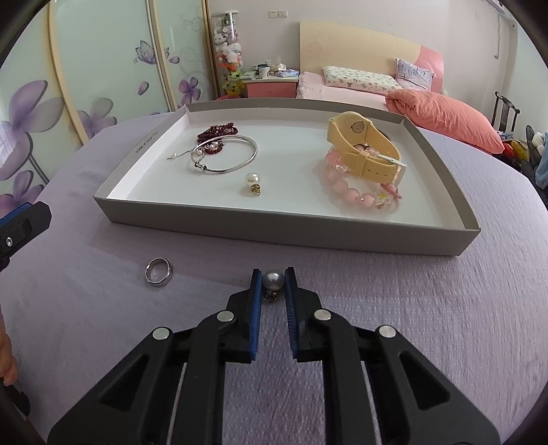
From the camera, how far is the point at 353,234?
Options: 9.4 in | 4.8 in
4.8 in

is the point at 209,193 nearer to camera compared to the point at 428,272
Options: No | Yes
No

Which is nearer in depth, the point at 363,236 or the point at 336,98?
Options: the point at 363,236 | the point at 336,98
the point at 363,236

